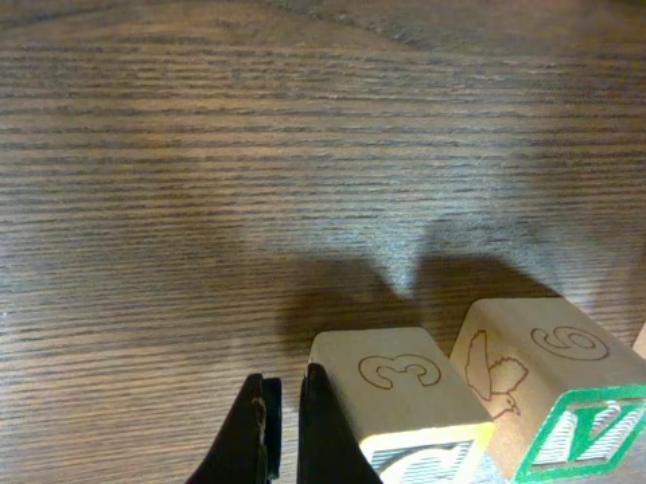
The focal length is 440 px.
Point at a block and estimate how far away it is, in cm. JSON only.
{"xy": [571, 391], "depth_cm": 8.6}
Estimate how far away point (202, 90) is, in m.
0.075
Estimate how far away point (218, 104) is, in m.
0.077
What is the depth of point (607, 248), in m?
0.112
